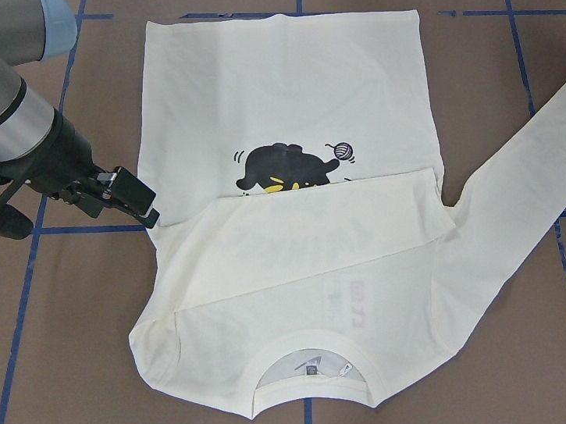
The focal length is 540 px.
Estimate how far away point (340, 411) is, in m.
0.725
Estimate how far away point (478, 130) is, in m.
0.917
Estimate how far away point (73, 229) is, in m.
0.813
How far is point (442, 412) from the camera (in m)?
0.729
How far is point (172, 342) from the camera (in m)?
0.745
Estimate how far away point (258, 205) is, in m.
0.826
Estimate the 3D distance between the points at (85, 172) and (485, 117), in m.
0.636
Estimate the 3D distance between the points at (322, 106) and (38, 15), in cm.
44.9
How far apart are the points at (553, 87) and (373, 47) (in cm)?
32.8
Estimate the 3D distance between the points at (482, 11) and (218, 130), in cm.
53.9
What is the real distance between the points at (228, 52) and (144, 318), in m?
0.462
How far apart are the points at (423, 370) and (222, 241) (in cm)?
34.2
